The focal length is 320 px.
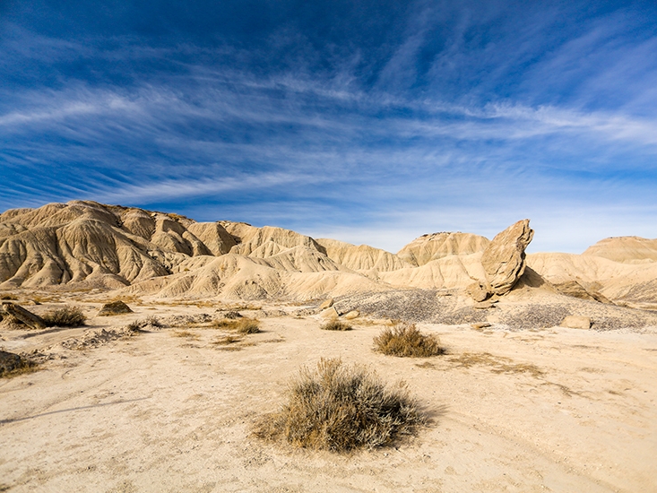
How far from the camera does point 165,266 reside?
66185 millimetres

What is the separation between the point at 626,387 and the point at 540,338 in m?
5.85

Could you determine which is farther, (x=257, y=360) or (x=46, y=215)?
(x=46, y=215)

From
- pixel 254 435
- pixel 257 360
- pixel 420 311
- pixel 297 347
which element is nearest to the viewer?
pixel 254 435

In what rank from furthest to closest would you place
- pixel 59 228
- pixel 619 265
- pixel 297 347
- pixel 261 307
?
pixel 59 228 > pixel 619 265 > pixel 261 307 > pixel 297 347

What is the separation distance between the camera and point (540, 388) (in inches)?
260

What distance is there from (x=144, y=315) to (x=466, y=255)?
1887 inches

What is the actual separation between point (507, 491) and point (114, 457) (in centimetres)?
491

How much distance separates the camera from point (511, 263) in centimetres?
1796

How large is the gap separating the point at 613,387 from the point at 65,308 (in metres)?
20.9

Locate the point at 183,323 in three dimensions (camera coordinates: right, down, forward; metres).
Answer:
(-8.02, 4.29, 18.21)

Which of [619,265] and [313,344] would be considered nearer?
[313,344]

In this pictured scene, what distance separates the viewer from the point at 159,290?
4574 centimetres

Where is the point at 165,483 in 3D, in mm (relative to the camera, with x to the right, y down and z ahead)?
(-1875, 2745, 3794)

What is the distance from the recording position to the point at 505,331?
13.9m

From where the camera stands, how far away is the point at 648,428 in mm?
4751

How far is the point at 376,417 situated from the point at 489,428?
193 centimetres

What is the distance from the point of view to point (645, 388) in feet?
20.9

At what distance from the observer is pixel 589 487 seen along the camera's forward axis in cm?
358

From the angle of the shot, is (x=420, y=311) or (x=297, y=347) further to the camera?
(x=420, y=311)

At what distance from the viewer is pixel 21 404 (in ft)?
20.5

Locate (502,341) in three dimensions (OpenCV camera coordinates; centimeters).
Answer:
(660, 360, 1199)

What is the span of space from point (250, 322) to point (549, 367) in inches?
470
